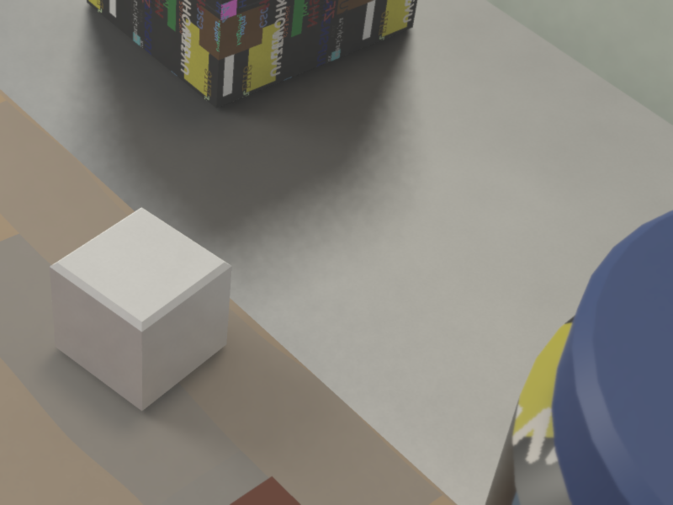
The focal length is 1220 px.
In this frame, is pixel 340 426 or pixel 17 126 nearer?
pixel 340 426

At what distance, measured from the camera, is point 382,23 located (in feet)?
1.447

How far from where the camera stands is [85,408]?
305mm

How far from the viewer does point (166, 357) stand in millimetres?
301

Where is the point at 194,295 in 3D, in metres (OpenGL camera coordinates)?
(-0.034, -0.010, -0.297)

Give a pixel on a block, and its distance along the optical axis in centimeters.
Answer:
[140, 306], 28.9 centimeters

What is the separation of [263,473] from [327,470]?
0.016 meters

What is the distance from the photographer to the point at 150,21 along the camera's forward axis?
1.363 feet

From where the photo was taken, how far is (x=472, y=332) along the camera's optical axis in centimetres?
34.3

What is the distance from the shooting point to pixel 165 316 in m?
0.290

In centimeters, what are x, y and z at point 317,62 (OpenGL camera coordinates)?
(-0.7, 6.7, -42.9)

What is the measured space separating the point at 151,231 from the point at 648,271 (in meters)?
0.176

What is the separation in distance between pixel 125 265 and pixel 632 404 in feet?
0.598

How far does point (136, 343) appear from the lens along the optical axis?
0.289 m

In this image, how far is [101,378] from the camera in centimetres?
30.9

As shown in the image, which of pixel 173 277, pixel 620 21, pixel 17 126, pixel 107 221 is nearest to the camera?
pixel 173 277

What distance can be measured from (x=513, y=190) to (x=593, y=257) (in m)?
0.036

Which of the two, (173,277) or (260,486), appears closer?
(260,486)
